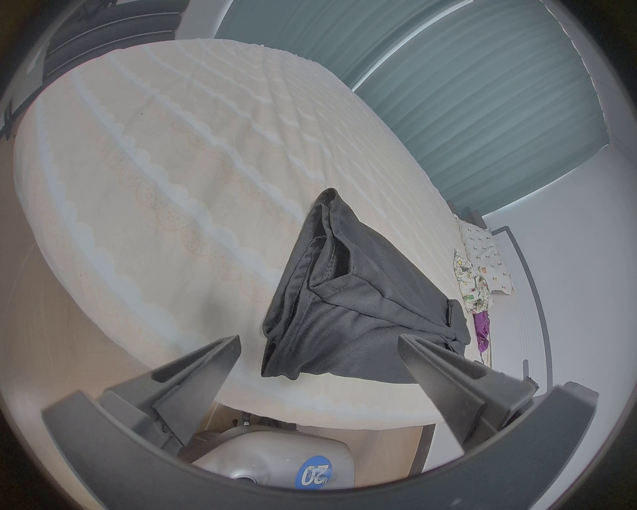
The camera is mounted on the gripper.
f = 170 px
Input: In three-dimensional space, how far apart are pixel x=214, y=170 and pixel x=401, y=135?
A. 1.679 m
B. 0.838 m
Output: A
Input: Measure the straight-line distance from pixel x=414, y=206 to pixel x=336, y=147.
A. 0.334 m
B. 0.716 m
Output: A
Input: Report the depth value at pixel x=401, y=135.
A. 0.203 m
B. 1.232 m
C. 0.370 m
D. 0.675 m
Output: B
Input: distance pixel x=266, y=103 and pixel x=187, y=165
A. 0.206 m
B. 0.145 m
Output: A
